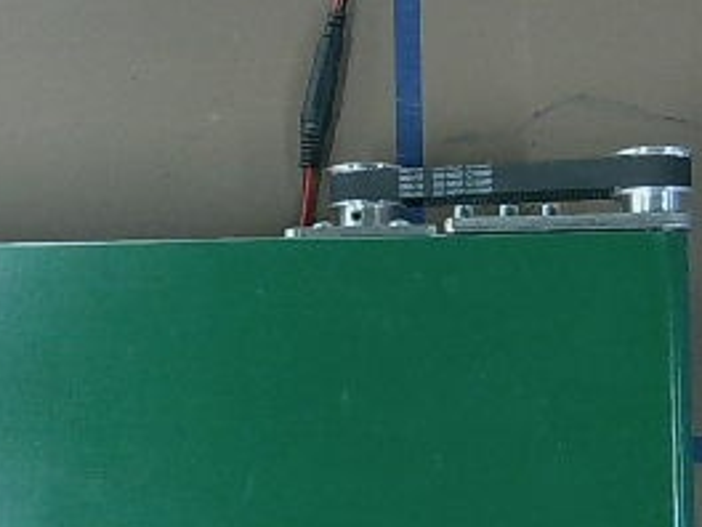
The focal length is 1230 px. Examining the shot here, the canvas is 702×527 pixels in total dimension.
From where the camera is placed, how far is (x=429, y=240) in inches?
15.74

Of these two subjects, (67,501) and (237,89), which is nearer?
(67,501)

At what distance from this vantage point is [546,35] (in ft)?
1.551

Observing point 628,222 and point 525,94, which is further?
point 525,94

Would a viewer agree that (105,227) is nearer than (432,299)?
No

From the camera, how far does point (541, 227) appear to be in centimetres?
39.9

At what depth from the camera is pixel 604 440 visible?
39.2cm

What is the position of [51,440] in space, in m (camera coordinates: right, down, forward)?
(-0.096, 0.057, 0.402)

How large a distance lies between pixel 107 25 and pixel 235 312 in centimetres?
14.3

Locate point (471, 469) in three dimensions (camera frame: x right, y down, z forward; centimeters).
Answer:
(3.9, 6.7, 39.4)

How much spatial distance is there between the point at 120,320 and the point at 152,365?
1.8 centimetres

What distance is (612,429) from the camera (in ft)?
1.288

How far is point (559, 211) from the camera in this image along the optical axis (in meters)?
0.414

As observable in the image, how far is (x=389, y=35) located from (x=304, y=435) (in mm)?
165

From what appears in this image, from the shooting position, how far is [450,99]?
47.2 centimetres

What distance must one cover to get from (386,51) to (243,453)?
6.63 inches

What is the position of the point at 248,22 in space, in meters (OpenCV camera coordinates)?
(-0.038, -0.091, 0.479)

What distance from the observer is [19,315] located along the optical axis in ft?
1.333

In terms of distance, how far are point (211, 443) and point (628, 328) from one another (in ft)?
0.461

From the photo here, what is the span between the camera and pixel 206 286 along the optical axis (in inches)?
15.89

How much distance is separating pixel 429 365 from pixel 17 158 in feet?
0.610
